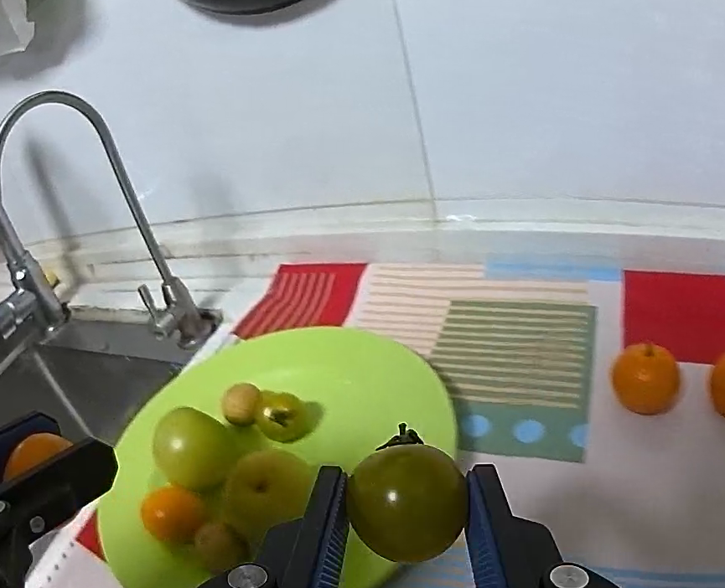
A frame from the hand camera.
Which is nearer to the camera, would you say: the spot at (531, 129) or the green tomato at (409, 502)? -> the green tomato at (409, 502)
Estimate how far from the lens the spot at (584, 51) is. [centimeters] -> 29.4 cm
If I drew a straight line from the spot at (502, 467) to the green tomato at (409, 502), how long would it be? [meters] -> 0.171 m
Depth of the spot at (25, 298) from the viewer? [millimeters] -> 545 mm
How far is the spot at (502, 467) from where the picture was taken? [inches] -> 10.0 in
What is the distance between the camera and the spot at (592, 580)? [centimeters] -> 6.5 cm
